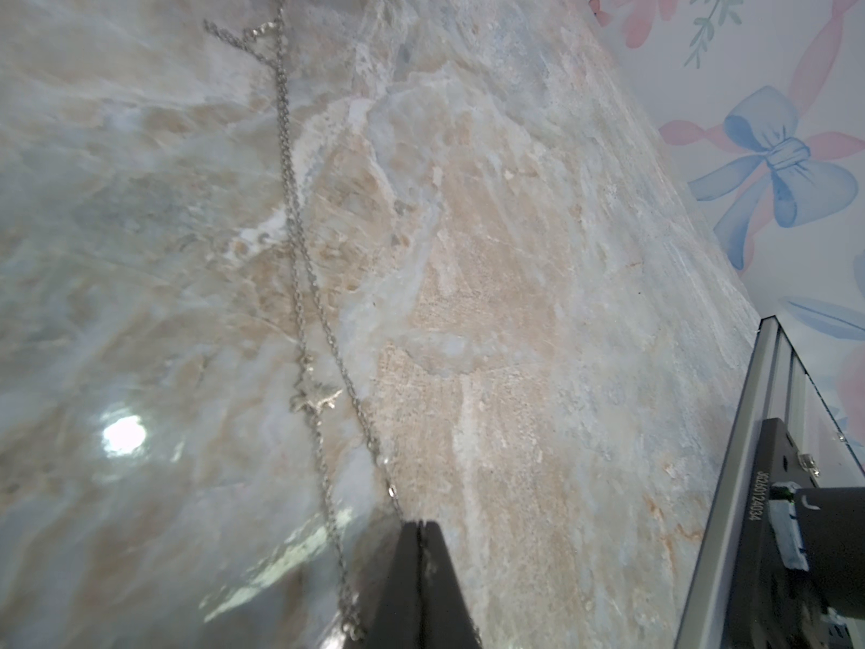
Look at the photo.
To reach the black plate located at (756,498), the hand has to go right.
The along-axis distance from the fingertips to the black plate located at (756,498) works out to 93 mm.
